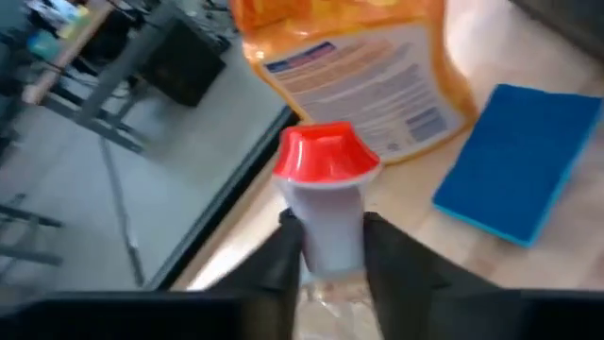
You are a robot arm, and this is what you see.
The real-world distance between point [59, 125] and the red cap at [327, 155] is approximately 482.9 centimetres.
In this image, the depth of the red cap at [327, 155] is roughly 9.0 centimetres.
The blue sponge at [524, 175] is at a depth of 19.2 centimetres.
The z-distance from the camera to point [253, 278] is 6.2 centimetres.
In this photo, of point [494, 76] and point [226, 113], the more distant one is point [226, 113].
